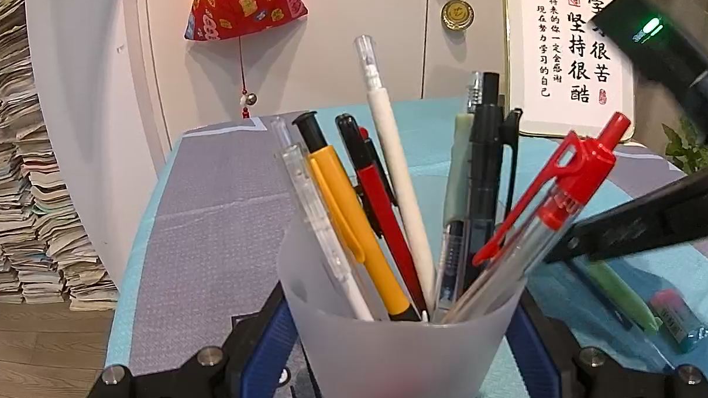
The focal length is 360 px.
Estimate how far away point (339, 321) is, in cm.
8.4
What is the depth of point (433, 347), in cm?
8.6
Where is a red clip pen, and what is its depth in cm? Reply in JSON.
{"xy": [365, 168], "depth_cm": 11.0}
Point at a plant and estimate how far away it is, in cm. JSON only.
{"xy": [687, 153], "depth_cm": 53.0}
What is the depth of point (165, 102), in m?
0.540
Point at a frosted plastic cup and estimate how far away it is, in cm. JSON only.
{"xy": [395, 383], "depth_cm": 9.5}
